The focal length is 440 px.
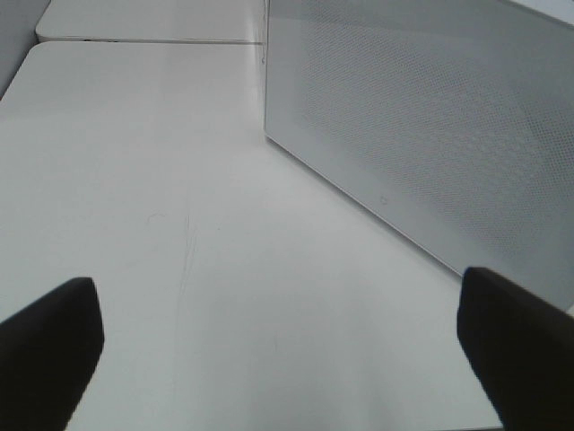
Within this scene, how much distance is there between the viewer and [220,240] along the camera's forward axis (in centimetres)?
43.3

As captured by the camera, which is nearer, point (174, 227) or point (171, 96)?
point (174, 227)

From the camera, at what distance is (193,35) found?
0.692 m

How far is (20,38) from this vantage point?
0.627 metres

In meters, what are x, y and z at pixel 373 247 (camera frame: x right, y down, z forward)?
(0.087, 0.050, 0.436)

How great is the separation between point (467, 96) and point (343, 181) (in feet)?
0.602

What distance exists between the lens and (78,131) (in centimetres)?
53.0

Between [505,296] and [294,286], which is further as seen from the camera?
[294,286]

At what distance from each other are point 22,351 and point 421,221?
367 millimetres

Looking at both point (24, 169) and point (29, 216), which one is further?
point (24, 169)

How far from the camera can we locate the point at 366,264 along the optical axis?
0.422 metres

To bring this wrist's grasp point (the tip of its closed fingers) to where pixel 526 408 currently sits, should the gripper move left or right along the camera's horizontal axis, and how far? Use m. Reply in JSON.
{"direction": "right", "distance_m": 0.051}

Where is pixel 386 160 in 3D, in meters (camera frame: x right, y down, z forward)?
(0.092, -0.032, 0.403)

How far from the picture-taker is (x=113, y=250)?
42.0 cm

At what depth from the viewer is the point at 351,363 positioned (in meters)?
0.357

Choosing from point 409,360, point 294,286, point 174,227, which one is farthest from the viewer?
point 174,227

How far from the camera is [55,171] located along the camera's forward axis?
0.486 meters

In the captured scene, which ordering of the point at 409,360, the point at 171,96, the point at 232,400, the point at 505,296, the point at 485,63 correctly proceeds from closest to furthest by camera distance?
the point at 505,296 → the point at 485,63 → the point at 232,400 → the point at 409,360 → the point at 171,96

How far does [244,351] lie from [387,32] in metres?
0.272

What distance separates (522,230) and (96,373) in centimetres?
33.8

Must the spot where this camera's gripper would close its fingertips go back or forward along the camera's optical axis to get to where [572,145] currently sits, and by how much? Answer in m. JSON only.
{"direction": "forward", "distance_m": 0.147}

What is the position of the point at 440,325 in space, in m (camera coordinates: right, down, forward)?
(0.134, 0.111, 0.383)

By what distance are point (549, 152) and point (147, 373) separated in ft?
1.066

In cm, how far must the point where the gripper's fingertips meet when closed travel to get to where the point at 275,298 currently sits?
27.9

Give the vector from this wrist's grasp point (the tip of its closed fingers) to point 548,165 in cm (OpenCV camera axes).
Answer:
(16.9, -5.1, 16.6)

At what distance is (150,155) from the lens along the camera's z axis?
1.669ft

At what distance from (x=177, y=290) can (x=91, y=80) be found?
357 millimetres
